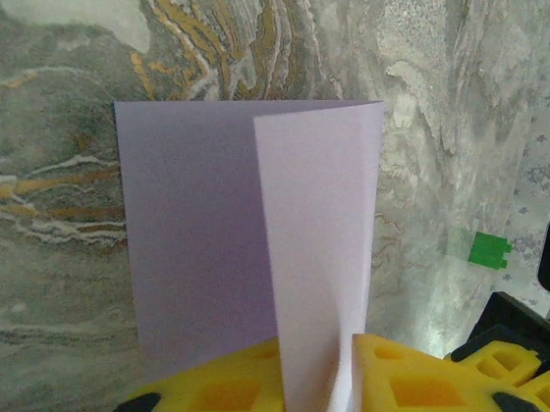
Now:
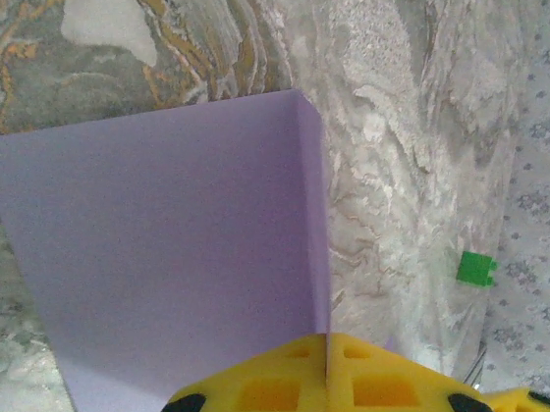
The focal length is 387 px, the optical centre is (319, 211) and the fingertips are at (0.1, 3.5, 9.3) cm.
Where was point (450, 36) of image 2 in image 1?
out of view
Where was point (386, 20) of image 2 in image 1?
out of view
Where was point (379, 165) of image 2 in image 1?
[407, 153]
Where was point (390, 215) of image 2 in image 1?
[414, 206]
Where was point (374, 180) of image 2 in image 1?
[401, 170]
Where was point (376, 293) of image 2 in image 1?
[396, 291]
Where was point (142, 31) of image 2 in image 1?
[128, 2]
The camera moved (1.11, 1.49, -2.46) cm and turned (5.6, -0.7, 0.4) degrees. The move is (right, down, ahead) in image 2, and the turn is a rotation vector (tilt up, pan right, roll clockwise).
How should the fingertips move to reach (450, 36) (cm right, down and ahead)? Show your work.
Same point in image 1: out of view, so can't triangulate
Estimated depth ≈ 26.4 cm
Right of the camera ≈ 9.1 cm
Down from the camera ≈ -12.1 cm
From the fingertips = (right, down, depth) − fingertips = (9.1, -12.1, 26.4) − (0.1, 3.5, 9.3) = (9.0, -15.6, 17.1) cm
Between the fingers? no
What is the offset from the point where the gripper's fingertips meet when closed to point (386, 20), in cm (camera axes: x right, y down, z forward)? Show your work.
Same point in image 1: out of view, so can't triangulate
Estimated depth ≈ 18.8 cm
Right of the camera = (x − centre x) × depth ÷ focal length = (386 − 319) × 18.8 ÷ 387 = 3.3 cm
Down from the camera = (y − centre y) × depth ÷ focal length = (20 − 211) × 18.8 ÷ 387 = -9.3 cm
From the fingertips = (right, down, depth) − fingertips = (3.3, -9.3, 18.8) − (0.1, 3.5, 9.3) = (3.2, -12.8, 9.5) cm
Between the fingers? no
